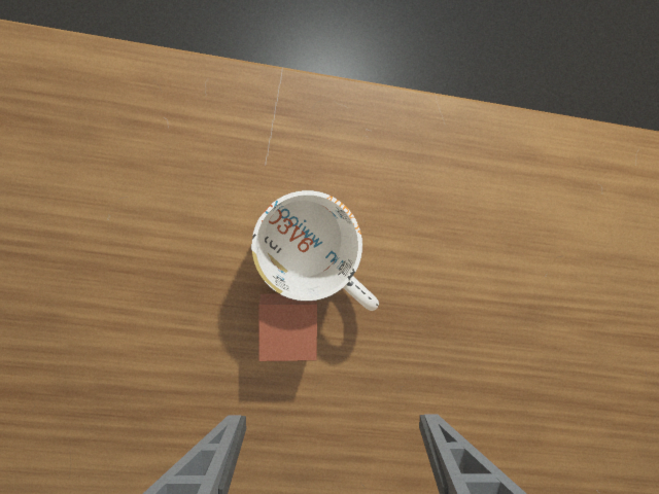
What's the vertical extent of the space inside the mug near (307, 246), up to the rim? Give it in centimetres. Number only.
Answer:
6
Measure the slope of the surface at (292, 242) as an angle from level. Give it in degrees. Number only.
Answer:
0
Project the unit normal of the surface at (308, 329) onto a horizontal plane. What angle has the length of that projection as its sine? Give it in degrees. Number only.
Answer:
0
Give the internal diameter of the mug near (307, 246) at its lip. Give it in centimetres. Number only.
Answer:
7
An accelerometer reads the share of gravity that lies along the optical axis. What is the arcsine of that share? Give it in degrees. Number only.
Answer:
82
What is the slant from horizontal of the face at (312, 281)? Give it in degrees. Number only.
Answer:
84
